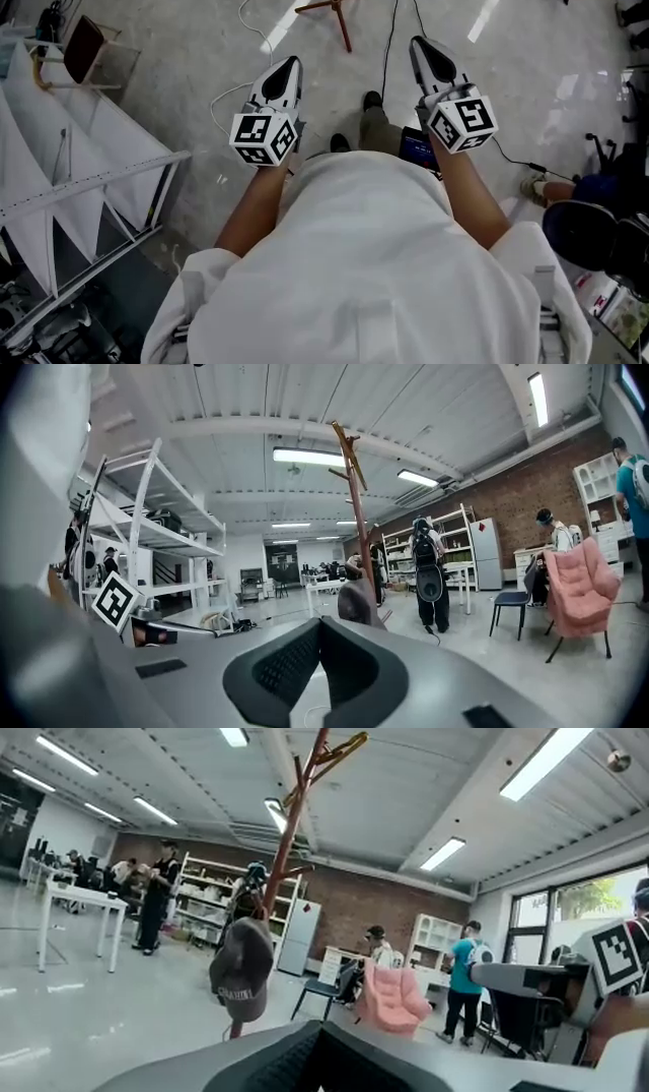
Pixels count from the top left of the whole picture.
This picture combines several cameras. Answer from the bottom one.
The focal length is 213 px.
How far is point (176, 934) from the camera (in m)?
4.141
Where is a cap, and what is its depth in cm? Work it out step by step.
Position in the image: (241, 969)
Edge pixels: (211, 964), (268, 973)
Size in the image = sqrt((268 - 211)^2 + (973 - 964)^2) = 58 px
Physical size: about 12.9 cm
Depth = focal length * physical size / size in the image = 213 * 12.9 / 58 = 47.4 cm
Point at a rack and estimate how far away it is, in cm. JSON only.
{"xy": [297, 820], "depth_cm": 56.8}
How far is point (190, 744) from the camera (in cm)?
211.1
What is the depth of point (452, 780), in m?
1.841
